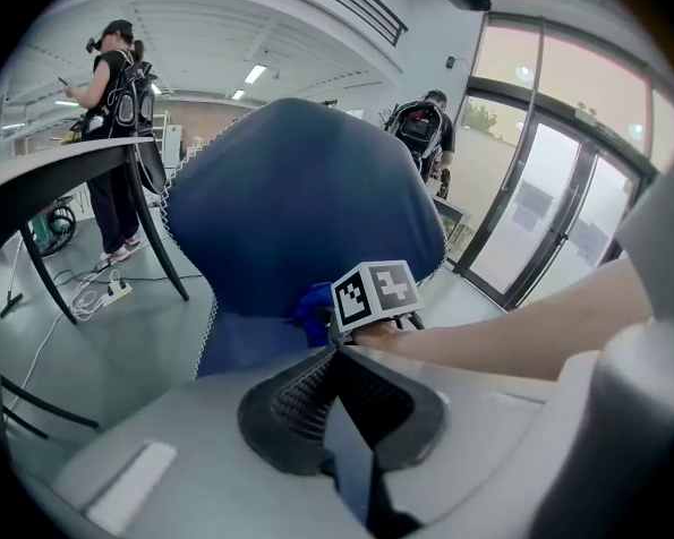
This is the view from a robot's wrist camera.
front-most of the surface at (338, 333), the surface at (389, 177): The surface at (338, 333).
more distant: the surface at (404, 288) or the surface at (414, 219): The surface at (414, 219).
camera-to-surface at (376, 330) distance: 0.199 m.
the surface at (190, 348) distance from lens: 0.543 m.
